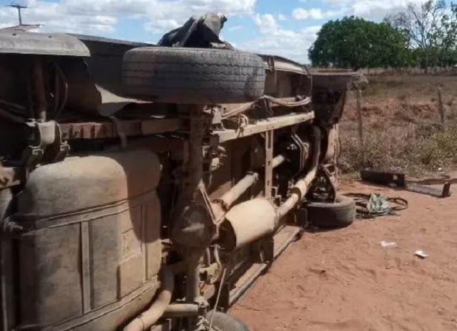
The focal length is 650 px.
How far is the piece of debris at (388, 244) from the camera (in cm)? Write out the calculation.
Edge pixels: (380, 243), (397, 245)
Physical span ≈ 21.1 cm
Apparent span = sqrt((397 - 380)^2 + (245 - 243)^2) = 17 px
Distance from the camera = focal length * physical span / apparent span = 650 * 21.1 / 17 = 806.8 cm
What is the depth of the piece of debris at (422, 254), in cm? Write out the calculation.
Edge pixels: (415, 251), (426, 257)
Physical span ≈ 14.9 cm
Apparent span = sqrt((426 - 415)^2 + (257 - 251)^2) = 13 px
Distance from the camera = focal length * physical span / apparent span = 650 * 14.9 / 13 = 745.0 cm
